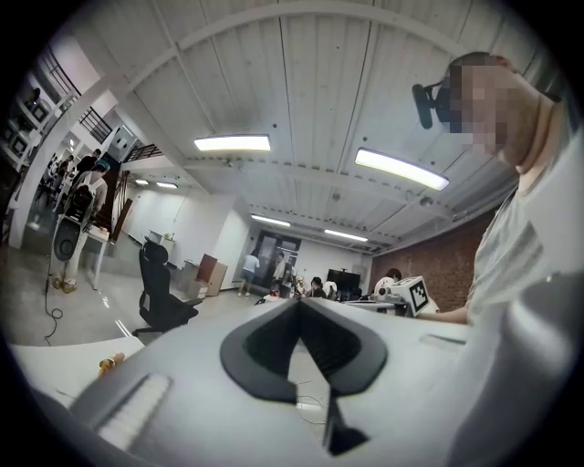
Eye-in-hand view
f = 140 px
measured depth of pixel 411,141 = 1.23 m
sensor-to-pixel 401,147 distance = 1.37 m
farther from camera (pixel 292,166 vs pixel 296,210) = Pixel 296,210
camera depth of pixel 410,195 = 2.02 m
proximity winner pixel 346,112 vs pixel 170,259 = Pixel 346,112
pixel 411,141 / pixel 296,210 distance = 3.20 m
